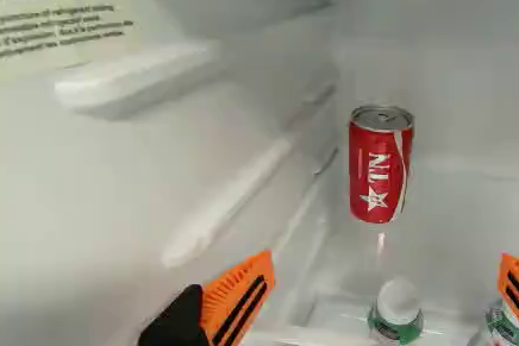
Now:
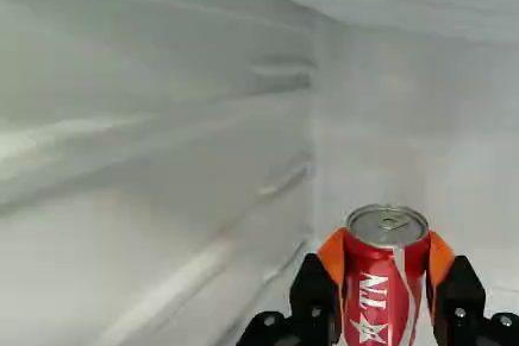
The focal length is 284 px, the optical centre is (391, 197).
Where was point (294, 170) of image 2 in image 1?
[326, 84]
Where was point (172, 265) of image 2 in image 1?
[264, 143]
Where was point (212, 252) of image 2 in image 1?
[283, 140]
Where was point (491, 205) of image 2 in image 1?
[491, 106]
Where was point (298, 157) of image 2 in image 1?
[327, 72]
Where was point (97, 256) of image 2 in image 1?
[231, 126]
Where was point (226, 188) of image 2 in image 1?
[286, 92]
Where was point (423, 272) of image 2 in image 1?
moved
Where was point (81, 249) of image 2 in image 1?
[225, 119]
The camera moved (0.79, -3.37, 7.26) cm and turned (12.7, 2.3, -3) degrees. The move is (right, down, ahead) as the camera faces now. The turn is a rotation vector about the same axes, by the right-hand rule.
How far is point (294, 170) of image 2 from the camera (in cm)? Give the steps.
In image 1: (326, 84)
Lens distortion: small
With the camera's turn undone = (326, 84) rotated by (-12.7, -2.3, 3) degrees = (322, 148)
Shift in x = 322 - 294 = 28 px
Pixels from centre = 322 - 391 = -69 px
Depth = (focal length * move right - pixels from centre * move ahead) / shift = (284 * 0.79 - (-69) * 7.26) / 28 = (224.36 - (-500.94)) / 28 = 725.3 / 28 = 25.9 cm
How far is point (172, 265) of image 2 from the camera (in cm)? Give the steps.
In image 1: (264, 143)
Lens distortion: small
With the camera's turn undone = (264, 143) rotated by (-12.7, -2.3, 3) degrees = (254, 199)
Shift in x = 254 - 172 = 82 px
Pixels from centre = 254 - 391 = -137 px
Depth = (focal length * move right - pixels from centre * move ahead) / shift = (284 * 0.79 - (-137) * 7.26) / 82 = (224.36 - (-994.62)) / 82 = 1218.98 / 82 = 14.9 cm
